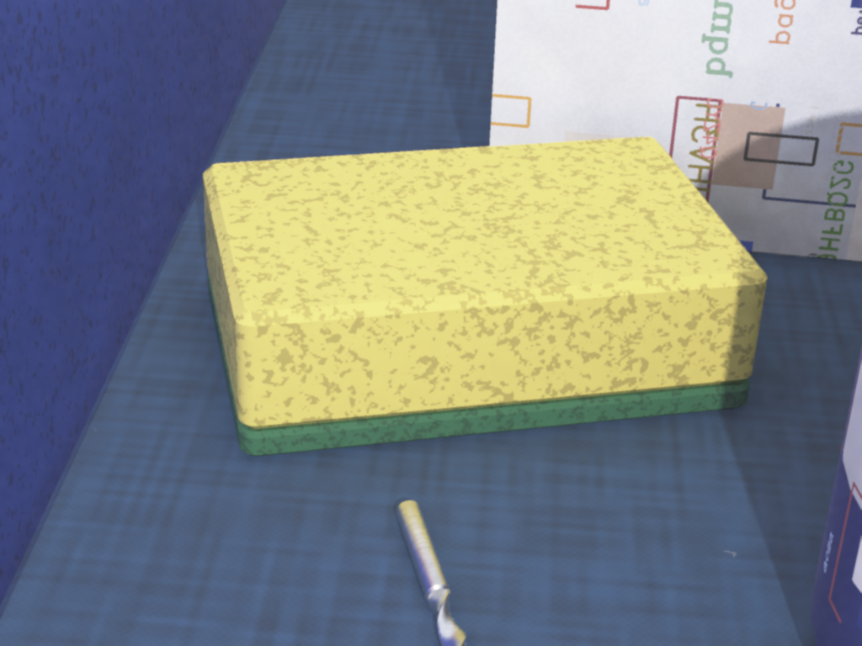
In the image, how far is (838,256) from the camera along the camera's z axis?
394 millimetres

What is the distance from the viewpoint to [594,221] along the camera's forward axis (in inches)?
13.28

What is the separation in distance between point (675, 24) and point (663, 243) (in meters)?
0.067

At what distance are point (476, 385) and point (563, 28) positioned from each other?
0.333ft

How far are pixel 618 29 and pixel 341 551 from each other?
15.0 centimetres

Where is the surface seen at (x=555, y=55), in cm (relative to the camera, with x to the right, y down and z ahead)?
(3.0, -6.4, 37.7)

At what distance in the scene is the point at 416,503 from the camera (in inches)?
11.73

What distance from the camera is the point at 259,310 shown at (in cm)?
30.1

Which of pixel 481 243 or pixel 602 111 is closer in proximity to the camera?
pixel 481 243

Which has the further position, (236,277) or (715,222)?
(715,222)

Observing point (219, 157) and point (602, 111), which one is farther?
point (219, 157)

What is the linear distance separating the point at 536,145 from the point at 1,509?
0.429m

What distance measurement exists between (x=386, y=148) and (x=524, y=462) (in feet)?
0.496

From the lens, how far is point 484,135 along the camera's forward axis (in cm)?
45.4

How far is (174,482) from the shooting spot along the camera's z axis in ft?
1.011

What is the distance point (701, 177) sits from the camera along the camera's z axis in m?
0.388

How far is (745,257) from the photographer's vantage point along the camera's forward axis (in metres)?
0.325

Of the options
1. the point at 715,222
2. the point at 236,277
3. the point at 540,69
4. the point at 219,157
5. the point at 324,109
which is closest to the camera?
the point at 236,277

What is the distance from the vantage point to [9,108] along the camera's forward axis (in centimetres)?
69.1

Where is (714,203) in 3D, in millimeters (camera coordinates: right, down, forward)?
(70, -30, 391)

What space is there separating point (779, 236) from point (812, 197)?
0.52 inches

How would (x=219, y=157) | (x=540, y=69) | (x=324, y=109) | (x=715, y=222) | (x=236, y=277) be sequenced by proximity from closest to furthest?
1. (x=236, y=277)
2. (x=715, y=222)
3. (x=540, y=69)
4. (x=219, y=157)
5. (x=324, y=109)

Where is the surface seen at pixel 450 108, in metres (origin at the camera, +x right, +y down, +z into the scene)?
(0.006, -0.063, 0.469)
